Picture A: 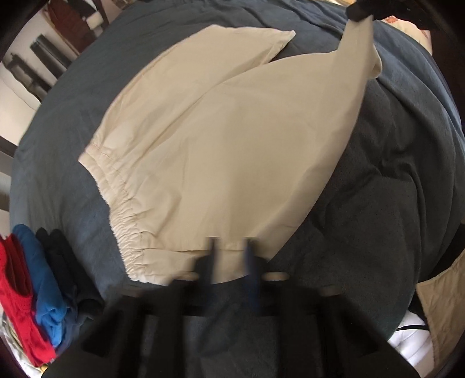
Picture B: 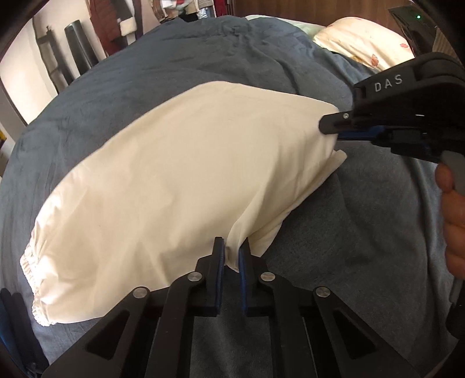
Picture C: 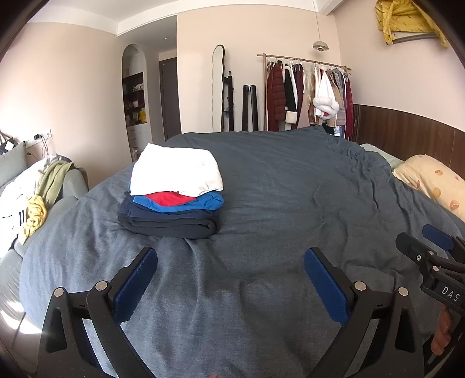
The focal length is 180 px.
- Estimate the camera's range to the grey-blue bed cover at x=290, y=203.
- about 494 mm
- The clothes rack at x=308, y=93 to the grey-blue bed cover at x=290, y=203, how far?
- about 1528 mm
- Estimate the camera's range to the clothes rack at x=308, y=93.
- about 1437 mm
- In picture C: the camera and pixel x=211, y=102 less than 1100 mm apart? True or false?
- false
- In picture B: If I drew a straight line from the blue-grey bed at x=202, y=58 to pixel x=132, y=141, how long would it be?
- about 317 mm
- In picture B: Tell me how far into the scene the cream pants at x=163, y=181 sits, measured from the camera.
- about 166 mm
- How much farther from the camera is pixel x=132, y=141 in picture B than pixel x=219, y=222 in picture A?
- 55 mm
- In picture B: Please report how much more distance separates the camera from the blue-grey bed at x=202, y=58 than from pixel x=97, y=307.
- about 240 mm
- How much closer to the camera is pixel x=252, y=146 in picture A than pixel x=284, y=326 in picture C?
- 39 mm
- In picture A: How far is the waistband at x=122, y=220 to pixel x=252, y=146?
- about 163 mm
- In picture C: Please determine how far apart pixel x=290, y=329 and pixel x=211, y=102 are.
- about 2274 mm
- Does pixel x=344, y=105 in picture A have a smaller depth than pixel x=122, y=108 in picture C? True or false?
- true
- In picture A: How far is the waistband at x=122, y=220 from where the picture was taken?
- about 178 mm
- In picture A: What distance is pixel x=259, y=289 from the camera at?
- about 72 mm
